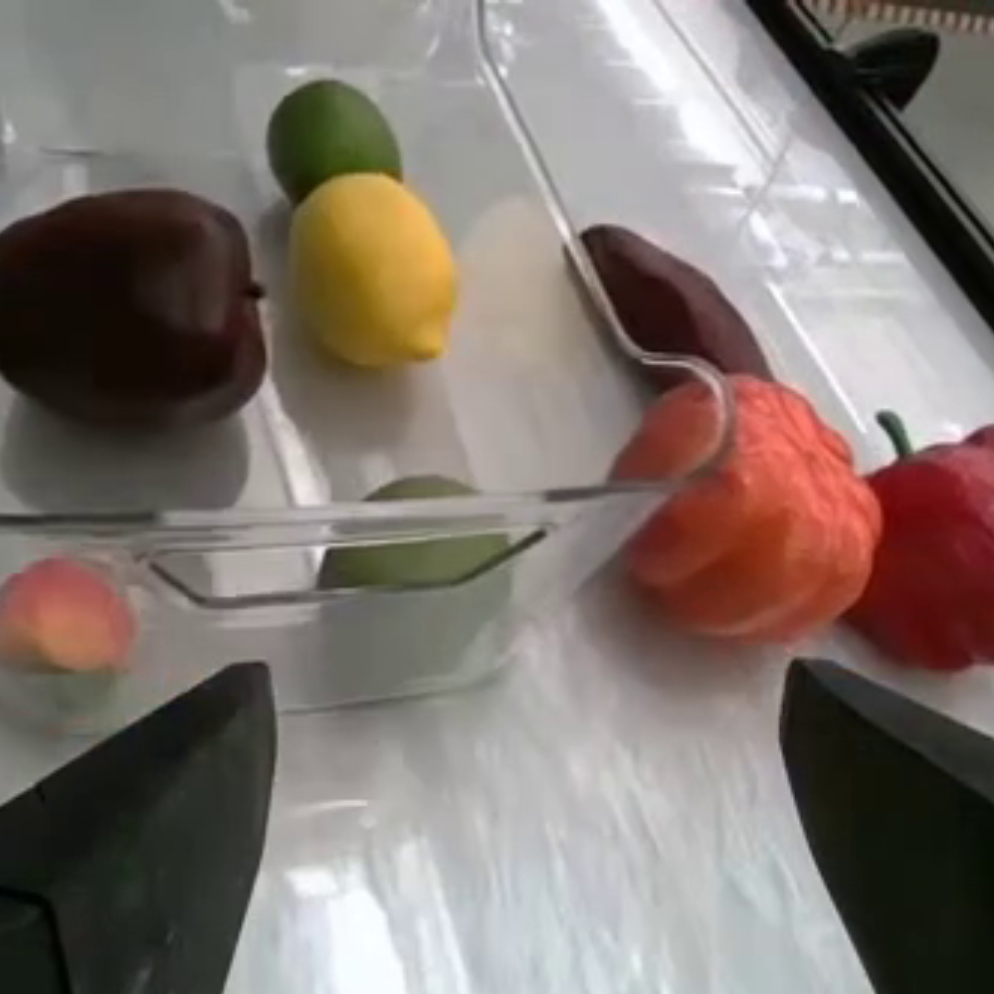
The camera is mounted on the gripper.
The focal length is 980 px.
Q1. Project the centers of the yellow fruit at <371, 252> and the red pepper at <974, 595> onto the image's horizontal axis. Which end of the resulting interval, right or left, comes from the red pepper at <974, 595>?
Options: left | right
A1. right

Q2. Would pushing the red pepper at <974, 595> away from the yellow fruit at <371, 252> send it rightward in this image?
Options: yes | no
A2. yes

